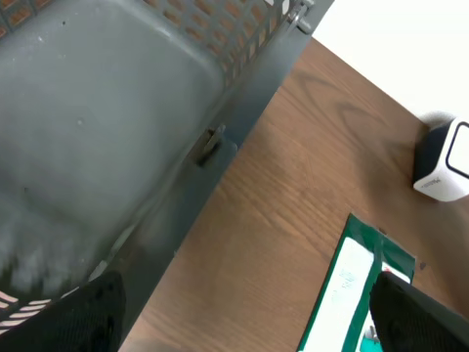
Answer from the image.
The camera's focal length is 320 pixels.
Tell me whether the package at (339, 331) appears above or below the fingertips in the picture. The package at (339, 331) appears below the fingertips in the picture.
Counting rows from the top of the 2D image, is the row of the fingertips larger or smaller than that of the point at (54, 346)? The row number is smaller for the fingertips.
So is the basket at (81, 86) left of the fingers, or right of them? Confirmed: left.
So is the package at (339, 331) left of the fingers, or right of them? Confirmed: right.
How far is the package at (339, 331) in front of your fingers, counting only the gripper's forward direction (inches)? The package at (339, 331) is 8.6 inches ahead.
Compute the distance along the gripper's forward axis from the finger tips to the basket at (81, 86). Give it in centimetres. Approximately 31.9 centimetres.
